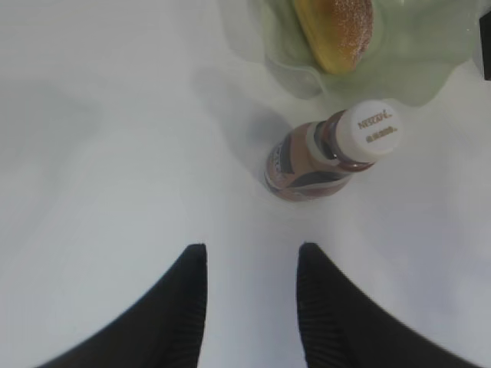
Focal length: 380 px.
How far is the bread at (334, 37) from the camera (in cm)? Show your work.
True span ≈ 5.6 cm
Opposite edges: (306, 37), (370, 37)
Span in the image = 370 - 306 = 64 px
Distance from the camera = focal length * true span / span in the image = 380 * 5.6 / 64 = 33.2 cm
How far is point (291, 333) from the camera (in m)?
0.340
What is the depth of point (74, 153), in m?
0.333
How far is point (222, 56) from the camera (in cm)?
37.0
